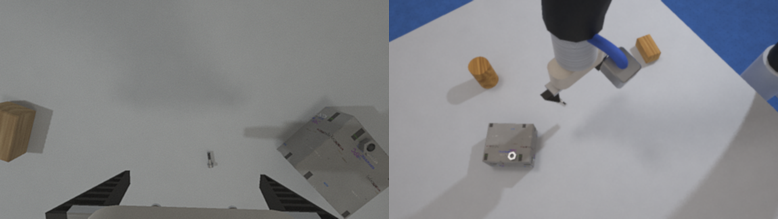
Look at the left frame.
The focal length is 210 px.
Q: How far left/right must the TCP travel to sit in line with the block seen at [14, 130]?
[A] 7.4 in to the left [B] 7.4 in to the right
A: A
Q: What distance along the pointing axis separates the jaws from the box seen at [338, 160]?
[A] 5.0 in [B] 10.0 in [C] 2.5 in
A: C
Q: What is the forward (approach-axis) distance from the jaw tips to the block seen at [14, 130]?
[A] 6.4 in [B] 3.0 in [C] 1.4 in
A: B
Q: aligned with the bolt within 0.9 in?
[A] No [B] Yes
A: A
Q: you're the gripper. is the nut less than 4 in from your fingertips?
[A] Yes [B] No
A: B
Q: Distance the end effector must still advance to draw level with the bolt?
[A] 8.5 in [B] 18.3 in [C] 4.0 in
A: C
